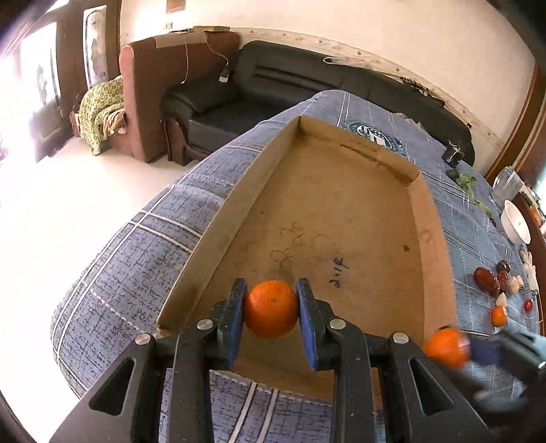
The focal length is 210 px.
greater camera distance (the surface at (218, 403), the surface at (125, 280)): the surface at (125, 280)
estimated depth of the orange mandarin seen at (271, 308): 99 mm
